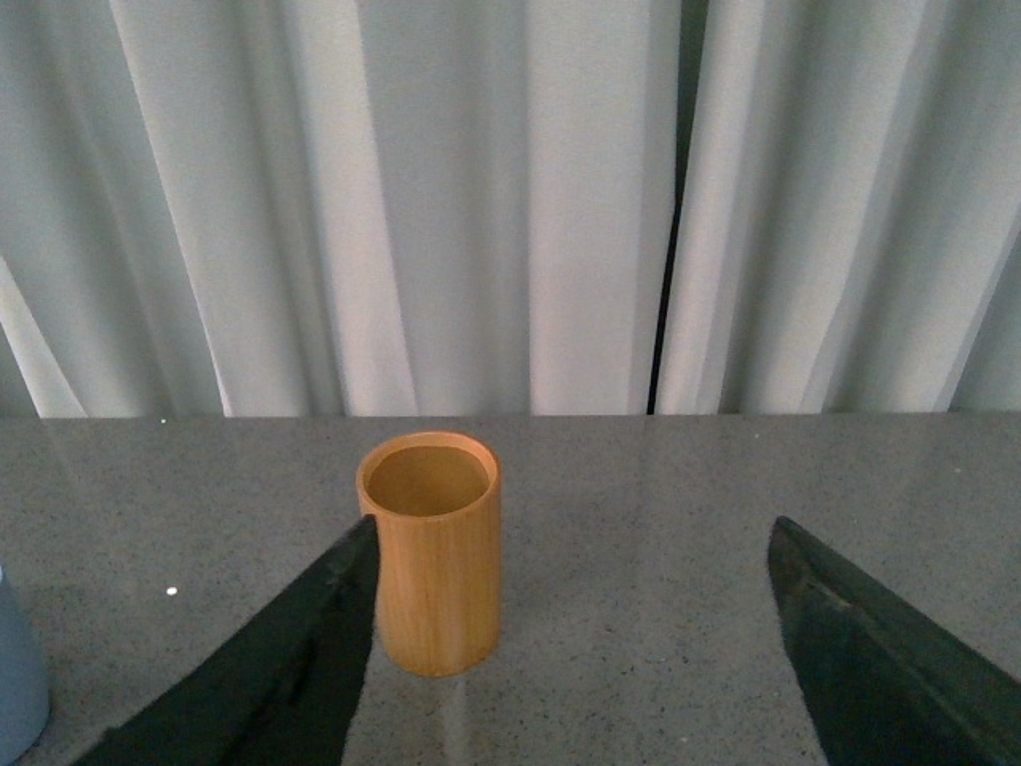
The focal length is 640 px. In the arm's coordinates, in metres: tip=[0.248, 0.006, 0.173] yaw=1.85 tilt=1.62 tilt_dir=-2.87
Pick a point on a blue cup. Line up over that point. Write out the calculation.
Blue cup: pixel (23, 671)
Where the gripper would land: below the image
Offset right in the image ~ -0.285 m
Offset up in the image ~ 0.163 m
Image right, in the arm's axes = (cos(yaw), sin(yaw)) = (cos(1.85), sin(1.85)) = (-0.276, 0.961)
Image up, in the arm's axes = (-sin(yaw), cos(yaw)) = (-0.961, -0.276)
Move = offset right * image right + offset up * image up = -0.285 * (-0.276, 0.961) + 0.163 * (-0.961, -0.276) = (-0.078, -0.319) m
New position = tip + move = (0.248, 0.006) + (-0.078, -0.319) = (0.170, -0.313) m
Distance to move = sqrt((-0.078)**2 + (-0.319)**2) = 0.328 m
Lined up already (within 0.02 m)? 0.328 >= 0.02, so no
